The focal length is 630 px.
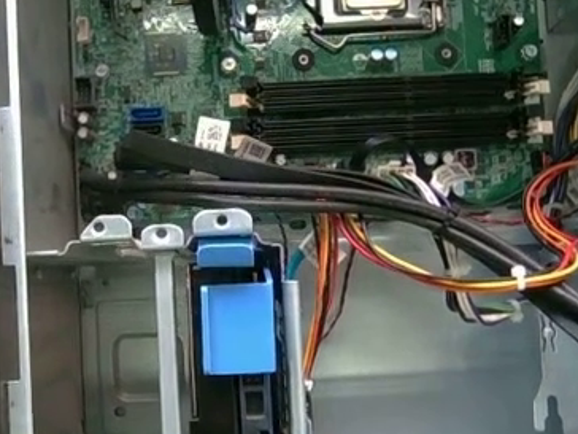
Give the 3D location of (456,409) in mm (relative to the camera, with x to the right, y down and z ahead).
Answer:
(89, 103, 338)

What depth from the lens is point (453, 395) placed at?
0.339 meters

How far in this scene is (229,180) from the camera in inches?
10.17

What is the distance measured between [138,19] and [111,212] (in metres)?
0.103

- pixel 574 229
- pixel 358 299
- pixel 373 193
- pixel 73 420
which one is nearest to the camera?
pixel 373 193

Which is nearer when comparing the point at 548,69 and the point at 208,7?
the point at 208,7

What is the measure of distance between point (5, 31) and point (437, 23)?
23.4 centimetres

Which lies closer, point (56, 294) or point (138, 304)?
point (56, 294)

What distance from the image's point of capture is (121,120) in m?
0.322

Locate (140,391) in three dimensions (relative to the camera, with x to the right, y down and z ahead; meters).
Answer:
(-0.079, 0.093, 0.322)

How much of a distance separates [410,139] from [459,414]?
5.83 inches

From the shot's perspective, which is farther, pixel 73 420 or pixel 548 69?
pixel 548 69

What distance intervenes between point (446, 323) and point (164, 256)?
0.206 m

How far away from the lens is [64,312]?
29.0cm

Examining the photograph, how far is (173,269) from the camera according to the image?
0.187 metres

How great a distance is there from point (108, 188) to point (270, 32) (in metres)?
0.125

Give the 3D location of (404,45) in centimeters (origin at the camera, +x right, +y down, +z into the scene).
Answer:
(5.9, -8.9, 34.0)

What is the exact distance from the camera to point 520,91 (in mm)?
328

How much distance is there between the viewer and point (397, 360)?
33.8cm

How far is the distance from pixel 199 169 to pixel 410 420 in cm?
18.1

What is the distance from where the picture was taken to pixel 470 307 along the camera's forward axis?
289 millimetres

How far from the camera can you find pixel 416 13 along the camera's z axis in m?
0.338

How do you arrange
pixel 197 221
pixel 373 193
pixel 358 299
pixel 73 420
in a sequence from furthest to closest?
pixel 358 299 → pixel 73 420 → pixel 373 193 → pixel 197 221
